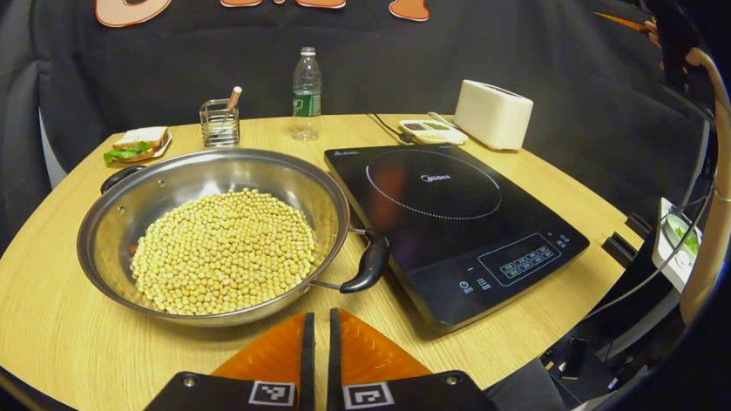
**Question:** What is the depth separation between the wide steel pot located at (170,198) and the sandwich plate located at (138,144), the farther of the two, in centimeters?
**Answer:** 10.1 centimetres

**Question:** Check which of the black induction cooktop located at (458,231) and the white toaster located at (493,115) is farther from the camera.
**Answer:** the white toaster

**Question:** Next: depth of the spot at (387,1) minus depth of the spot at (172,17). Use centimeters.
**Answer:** 17.2 centimetres

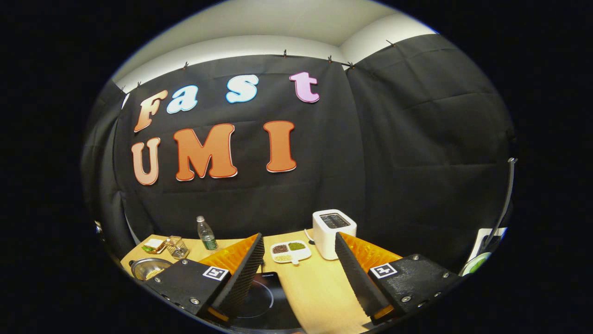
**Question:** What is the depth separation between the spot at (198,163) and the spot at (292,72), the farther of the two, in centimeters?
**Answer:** 16.0 centimetres

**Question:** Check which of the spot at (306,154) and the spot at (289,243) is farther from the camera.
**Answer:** the spot at (306,154)

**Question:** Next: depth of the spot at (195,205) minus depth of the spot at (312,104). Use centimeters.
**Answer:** -20.4 centimetres

